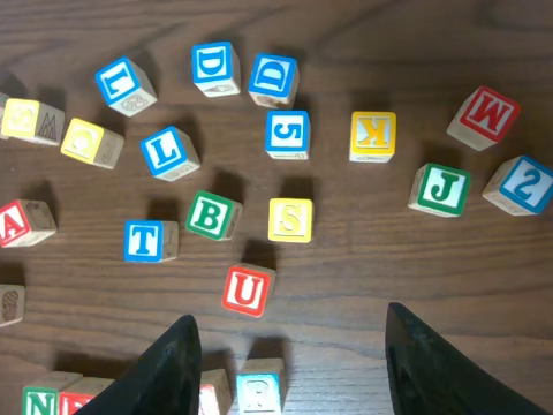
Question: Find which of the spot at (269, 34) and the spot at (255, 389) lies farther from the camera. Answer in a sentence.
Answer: Between the spot at (269, 34) and the spot at (255, 389), the one lying at greater depth is the spot at (269, 34).

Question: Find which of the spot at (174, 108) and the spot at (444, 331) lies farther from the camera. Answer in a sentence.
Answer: Between the spot at (174, 108) and the spot at (444, 331), the one lying at greater depth is the spot at (174, 108).

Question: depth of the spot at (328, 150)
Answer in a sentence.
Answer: The z-distance from the camera to the spot at (328, 150) is 11.5 in.

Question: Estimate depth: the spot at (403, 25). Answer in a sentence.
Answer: The spot at (403, 25) has a depth from the camera of 11.4 in.

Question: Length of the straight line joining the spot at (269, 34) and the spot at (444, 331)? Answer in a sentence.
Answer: The distance from the spot at (269, 34) to the spot at (444, 331) is 10.6 in.

